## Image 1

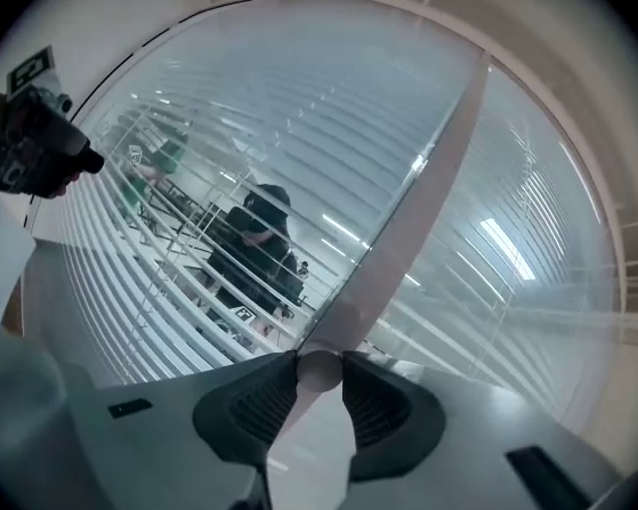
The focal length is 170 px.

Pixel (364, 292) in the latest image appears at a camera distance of 10.9 centimeters.
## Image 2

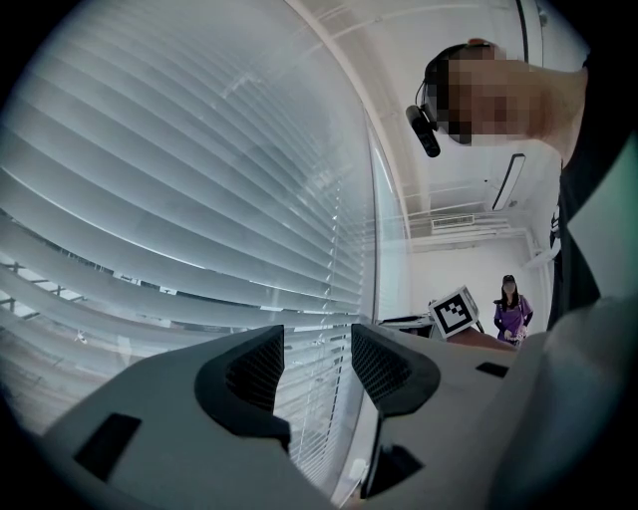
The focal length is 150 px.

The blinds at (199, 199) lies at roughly 9.2 centimeters from the camera.
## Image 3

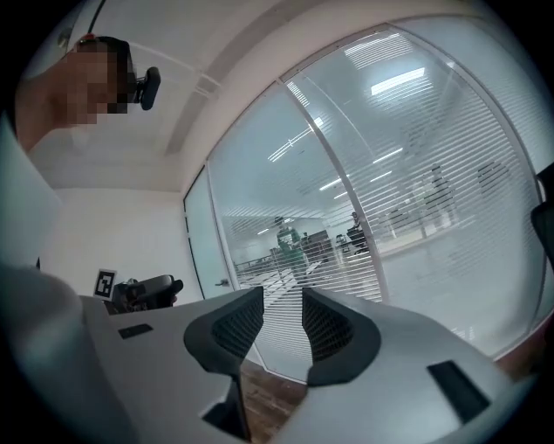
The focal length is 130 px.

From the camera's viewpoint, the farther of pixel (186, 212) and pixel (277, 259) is pixel (186, 212).
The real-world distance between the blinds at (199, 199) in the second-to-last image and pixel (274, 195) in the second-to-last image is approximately 7.7 centimeters.
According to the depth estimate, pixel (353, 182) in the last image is 46.5 centimeters from the camera.
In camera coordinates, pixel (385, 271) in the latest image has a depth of 39.5 centimeters.
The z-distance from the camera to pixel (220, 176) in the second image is 10.4 centimeters.
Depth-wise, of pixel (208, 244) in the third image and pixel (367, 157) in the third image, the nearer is pixel (367, 157) in the third image.
